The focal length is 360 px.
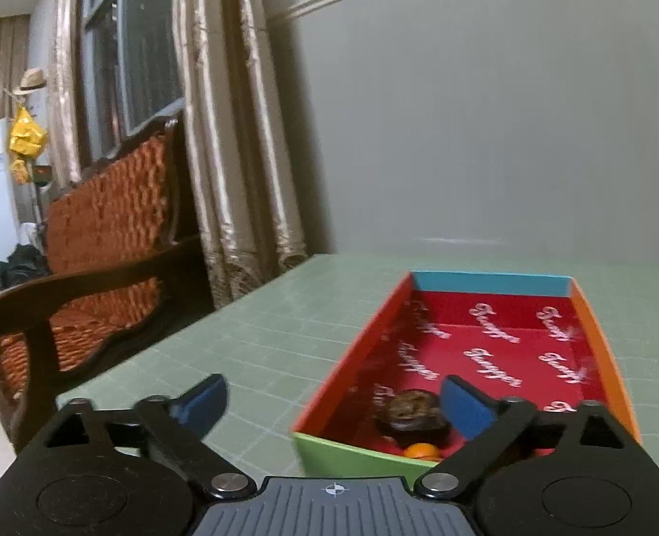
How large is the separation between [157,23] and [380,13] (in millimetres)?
1251

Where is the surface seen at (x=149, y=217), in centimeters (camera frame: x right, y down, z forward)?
(-46.7, -13.7, 84.5)

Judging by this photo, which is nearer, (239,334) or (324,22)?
(239,334)

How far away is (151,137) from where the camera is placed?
0.900 m

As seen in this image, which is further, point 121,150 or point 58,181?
point 58,181

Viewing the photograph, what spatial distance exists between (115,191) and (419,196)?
0.941 metres

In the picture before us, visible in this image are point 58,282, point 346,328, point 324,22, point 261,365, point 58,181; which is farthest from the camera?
point 58,181

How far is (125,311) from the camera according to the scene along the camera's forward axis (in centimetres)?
96.6

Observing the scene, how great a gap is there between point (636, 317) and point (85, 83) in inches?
95.67

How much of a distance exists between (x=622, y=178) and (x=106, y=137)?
2.201 meters

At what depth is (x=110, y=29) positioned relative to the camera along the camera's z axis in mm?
1395

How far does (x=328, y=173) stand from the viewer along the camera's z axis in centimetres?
74.9

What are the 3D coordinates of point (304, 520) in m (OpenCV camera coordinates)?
(-0.005, 0.044, 0.051)

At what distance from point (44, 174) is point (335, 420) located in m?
2.668

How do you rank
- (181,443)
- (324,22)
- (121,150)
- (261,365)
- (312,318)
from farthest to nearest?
(121,150) → (324,22) → (312,318) → (261,365) → (181,443)

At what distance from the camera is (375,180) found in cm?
69.3

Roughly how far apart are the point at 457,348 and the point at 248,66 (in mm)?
678

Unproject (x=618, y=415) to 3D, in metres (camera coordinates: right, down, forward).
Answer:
(0.155, 0.076, 0.133)

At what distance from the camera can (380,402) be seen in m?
0.262

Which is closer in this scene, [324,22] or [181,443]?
[181,443]

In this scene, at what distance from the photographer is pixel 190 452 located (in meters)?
0.071

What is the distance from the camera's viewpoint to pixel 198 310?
0.824 m

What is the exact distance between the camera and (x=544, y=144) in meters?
0.490
